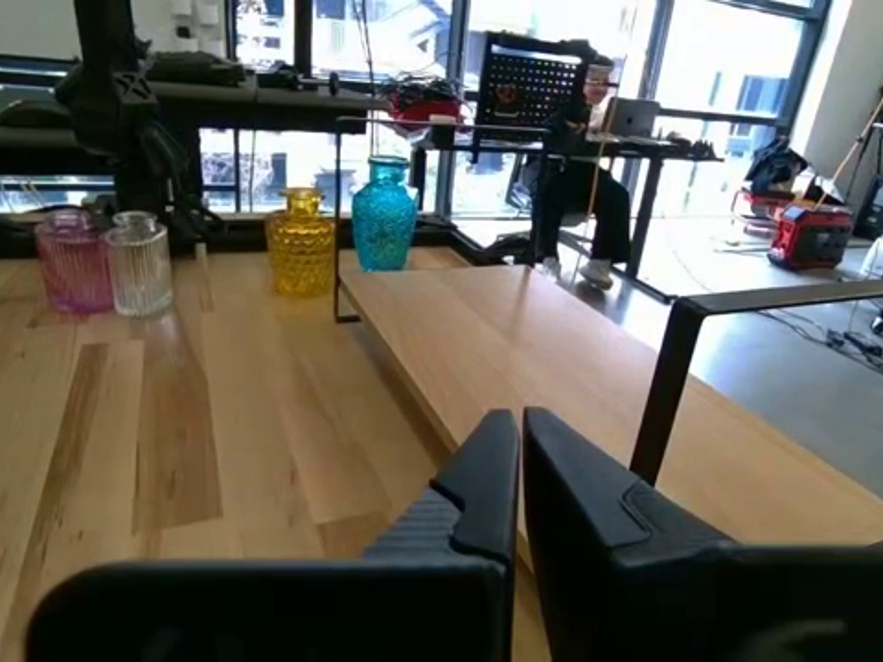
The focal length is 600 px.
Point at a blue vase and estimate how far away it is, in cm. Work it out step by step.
Location: (383, 203)
Edges: (352, 213), (416, 213)
Size in pixels = 416 − 352 = 64 px
True size ≈ 7.0 cm
Distance = focal length × true size / size in pixels = 600 × 7.0 / 64 = 65.6 cm
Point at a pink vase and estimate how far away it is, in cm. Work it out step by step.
Location: (72, 249)
Edges: (64, 210), (84, 313)
Size in pixels = √((84 − 64)² + (313 − 210)²) = 105 px
True size ≈ 8.9 cm
Distance = focal length × true size / size in pixels = 600 × 8.9 / 105 = 50.9 cm
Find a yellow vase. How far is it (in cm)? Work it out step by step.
Location: (300, 232)
Edges: (299, 188), (299, 295)
Size in pixels = 295 − 188 = 107 px
True size ≈ 11.3 cm
Distance = focal length × true size / size in pixels = 600 × 11.3 / 107 = 63.4 cm
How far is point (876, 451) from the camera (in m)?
2.046
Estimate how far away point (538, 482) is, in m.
0.085
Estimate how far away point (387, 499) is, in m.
0.344
